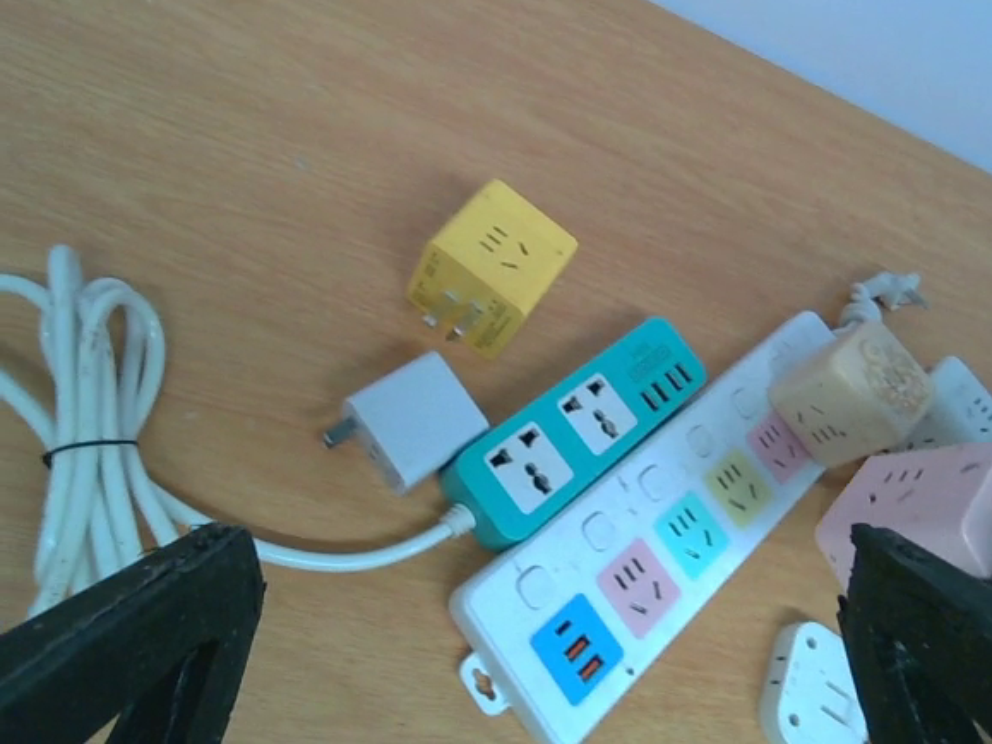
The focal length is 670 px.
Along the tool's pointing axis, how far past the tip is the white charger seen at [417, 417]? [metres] 0.189 m
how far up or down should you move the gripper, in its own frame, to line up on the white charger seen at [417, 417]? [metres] 0.101 m down
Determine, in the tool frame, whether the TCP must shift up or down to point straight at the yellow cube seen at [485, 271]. Down
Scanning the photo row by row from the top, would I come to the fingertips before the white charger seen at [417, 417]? No
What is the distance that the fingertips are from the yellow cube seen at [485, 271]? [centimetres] 23.6 cm
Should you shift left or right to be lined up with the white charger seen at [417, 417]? Left
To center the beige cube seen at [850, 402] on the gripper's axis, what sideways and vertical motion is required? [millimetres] 156 mm right and 115 mm down
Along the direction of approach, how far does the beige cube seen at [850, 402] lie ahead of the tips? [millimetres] 228 mm
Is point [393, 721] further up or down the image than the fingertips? Down
